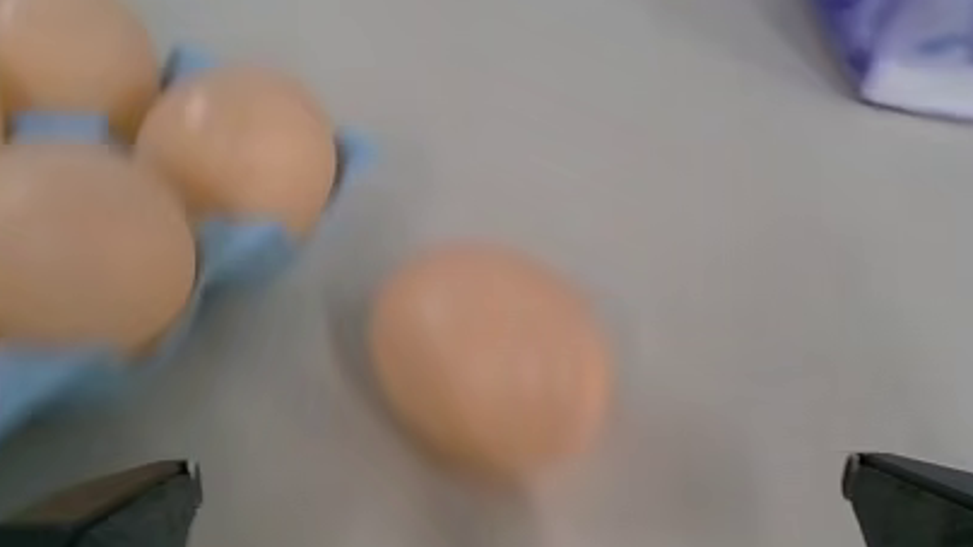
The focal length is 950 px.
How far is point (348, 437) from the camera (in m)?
0.186
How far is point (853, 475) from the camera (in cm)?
10.5
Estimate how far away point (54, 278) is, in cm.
16.1
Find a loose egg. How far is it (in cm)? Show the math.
Pixel: (490, 355)
Opposite edges: (379, 293), (600, 426)
Apparent size = √((600 - 379)² + (426 - 293)²) = 258 px
Actual size ≈ 4.8 cm
Depth = focal length × actual size / apparent size = 950 × 4.8 / 258 = 17.7 cm
